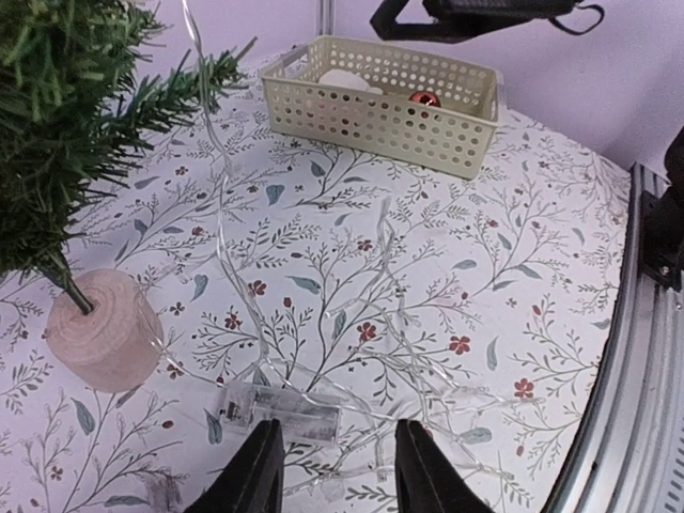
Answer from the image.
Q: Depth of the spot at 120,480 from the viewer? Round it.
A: Looks like 0.18 m.
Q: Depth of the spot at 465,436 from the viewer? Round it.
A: Looks like 0.22 m.
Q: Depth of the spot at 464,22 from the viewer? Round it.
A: Looks like 0.19 m.
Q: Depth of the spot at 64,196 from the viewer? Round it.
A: Looks like 0.11 m.
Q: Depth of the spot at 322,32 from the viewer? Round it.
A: Looks like 0.77 m.
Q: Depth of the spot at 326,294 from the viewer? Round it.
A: Looks like 0.29 m.
